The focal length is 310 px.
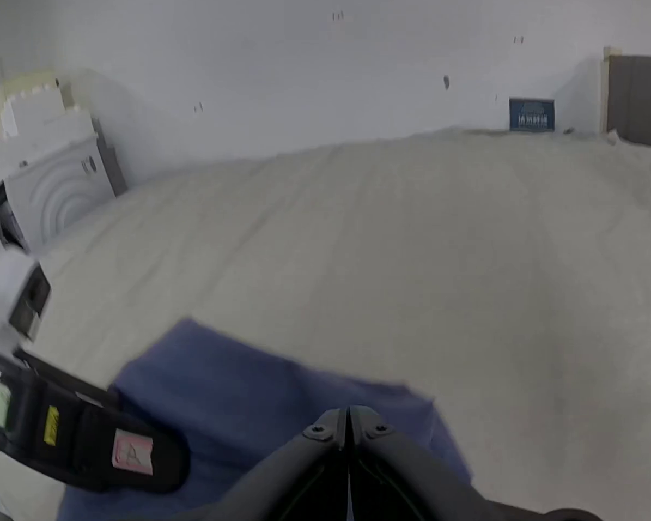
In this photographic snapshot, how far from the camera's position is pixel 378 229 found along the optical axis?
0.388 meters

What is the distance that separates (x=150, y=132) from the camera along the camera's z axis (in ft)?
4.187

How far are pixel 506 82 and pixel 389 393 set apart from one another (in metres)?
1.119

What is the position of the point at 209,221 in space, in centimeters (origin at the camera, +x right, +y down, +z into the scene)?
(-21.6, -7.3, 55.0)

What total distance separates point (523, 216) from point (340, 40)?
935mm

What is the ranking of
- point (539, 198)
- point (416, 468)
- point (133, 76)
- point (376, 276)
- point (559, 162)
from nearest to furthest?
point (416, 468) → point (376, 276) → point (539, 198) → point (559, 162) → point (133, 76)

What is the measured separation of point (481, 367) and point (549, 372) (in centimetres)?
5.3

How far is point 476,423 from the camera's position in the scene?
0.531 ft

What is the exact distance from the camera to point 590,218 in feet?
1.001

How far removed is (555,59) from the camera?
2.385 ft

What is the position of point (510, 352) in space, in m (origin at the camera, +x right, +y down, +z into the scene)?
(0.138, 0.068, 0.198)

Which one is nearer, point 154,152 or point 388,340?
point 388,340

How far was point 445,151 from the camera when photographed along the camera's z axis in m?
0.660

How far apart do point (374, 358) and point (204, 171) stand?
1.094 meters

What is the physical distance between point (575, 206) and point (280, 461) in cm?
46.9

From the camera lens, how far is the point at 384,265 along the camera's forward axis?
0.322 meters

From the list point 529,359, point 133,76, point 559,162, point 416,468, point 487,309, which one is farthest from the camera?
point 133,76

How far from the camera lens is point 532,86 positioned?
811 millimetres

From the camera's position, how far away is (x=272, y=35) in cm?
94.6

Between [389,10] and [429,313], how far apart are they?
106.3 centimetres

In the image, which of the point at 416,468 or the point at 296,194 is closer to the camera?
the point at 416,468

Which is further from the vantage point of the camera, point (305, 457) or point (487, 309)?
point (487, 309)

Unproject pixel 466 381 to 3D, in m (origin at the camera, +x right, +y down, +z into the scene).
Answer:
(0.097, 0.084, 0.189)
